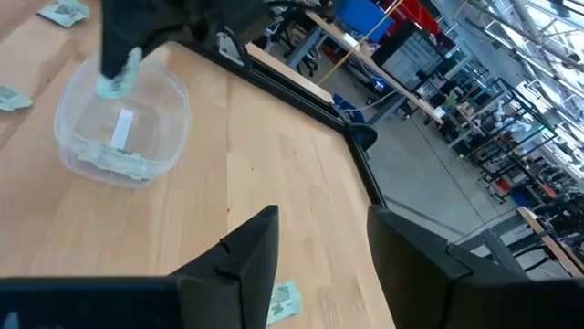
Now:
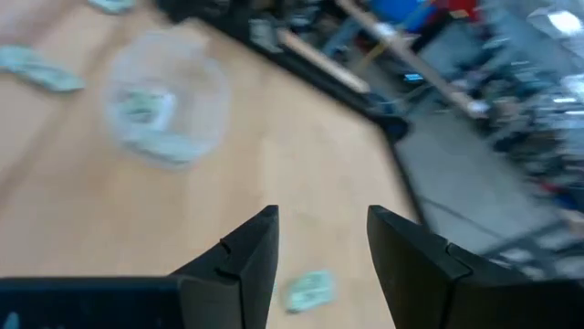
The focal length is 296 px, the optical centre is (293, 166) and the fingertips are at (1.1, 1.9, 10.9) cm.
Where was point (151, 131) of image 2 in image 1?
[109, 149]
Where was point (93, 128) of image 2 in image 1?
[45, 148]
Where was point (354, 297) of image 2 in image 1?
[322, 308]
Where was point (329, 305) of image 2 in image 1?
[298, 317]
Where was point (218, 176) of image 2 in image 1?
[181, 192]
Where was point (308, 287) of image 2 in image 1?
[275, 300]
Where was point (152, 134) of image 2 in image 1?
[111, 153]
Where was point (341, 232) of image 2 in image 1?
[309, 241]
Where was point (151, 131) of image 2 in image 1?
[108, 149]
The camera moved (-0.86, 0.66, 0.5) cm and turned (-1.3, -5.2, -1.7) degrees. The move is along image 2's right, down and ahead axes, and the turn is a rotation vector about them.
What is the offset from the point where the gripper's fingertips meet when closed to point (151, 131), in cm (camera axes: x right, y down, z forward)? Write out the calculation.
Match in image 1: (109, 149)
Lens distortion: small
Corrected for the turn = (109, 149) rotated by (1.3, 5.2, 1.7) degrees = (145, 138)
Disparity in y = 138 - 131 = 7 px, too small to triangulate
Depth ≈ 27.3 cm
Right of the camera = (x - centre x) × depth / focal length = (151 - 293) × 27.3 / 296 = -13.1 cm
Down from the camera = (y - centre y) × depth / focal length = (131 - 166) × 27.3 / 296 = -3.2 cm
Offset = (right, down, depth) - fingertips = (-13.1, -3.2, 27.3) - (1.1, 1.9, 10.9) = (-14.2, -5.1, 16.4) cm
Between the fingers? no
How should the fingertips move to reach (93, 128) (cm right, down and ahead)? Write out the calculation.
Match in image 1: (45, 148)
Lens distortion: small
Corrected for the turn = (45, 148) rotated by (1.3, 5.2, 1.7) degrees = (88, 136)
Disparity in y = 136 - 128 = 8 px, too small to triangulate
Depth ≈ 24.7 cm
Right of the camera ≈ -16.9 cm
Down from the camera ≈ -3.2 cm
Offset = (right, down, depth) - fingertips = (-16.9, -3.2, 24.7) - (1.1, 1.9, 10.9) = (-18.0, -5.1, 13.8) cm
Between the fingers? no
